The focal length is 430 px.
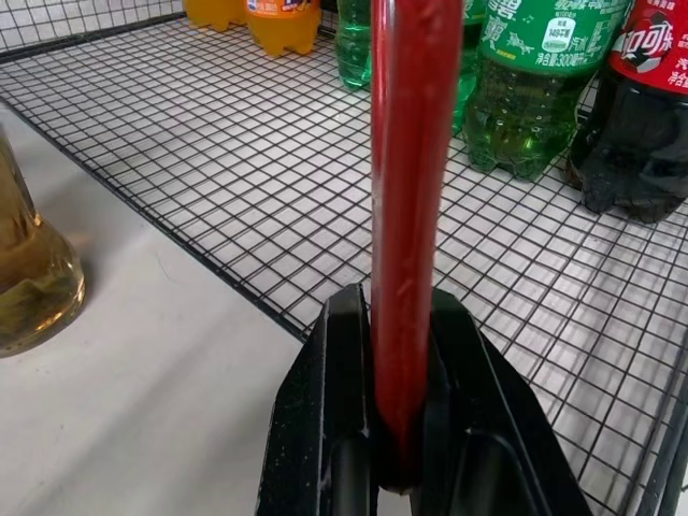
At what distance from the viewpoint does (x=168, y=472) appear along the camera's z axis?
0.424ft

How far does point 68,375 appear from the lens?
0.152 m

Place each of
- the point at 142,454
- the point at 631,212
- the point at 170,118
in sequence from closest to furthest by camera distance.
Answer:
the point at 142,454
the point at 631,212
the point at 170,118

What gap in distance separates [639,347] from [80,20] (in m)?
0.495

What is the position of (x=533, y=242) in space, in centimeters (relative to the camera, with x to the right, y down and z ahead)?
(9.6, -0.7, 21.0)

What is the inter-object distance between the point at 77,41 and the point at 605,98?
0.412 meters

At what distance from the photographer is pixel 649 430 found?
142mm

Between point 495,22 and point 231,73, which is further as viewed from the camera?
point 231,73

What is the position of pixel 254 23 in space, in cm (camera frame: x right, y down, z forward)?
(-6.9, -18.9, 34.2)

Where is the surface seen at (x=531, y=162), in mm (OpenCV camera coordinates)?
(110, -54, 243)

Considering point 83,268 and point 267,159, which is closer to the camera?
point 83,268

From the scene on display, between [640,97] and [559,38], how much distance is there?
45 millimetres

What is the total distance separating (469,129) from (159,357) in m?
0.210

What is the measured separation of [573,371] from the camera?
15.9cm

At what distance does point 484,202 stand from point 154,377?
183 mm

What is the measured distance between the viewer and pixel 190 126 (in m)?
0.282

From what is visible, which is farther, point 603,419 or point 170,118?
point 170,118

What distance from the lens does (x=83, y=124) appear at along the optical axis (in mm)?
279

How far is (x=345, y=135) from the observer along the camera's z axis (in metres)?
0.279

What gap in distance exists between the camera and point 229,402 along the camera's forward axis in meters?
0.146

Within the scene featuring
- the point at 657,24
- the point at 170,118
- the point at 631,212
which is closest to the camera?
the point at 657,24

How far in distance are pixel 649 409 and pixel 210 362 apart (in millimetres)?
157

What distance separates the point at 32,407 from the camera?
143 millimetres
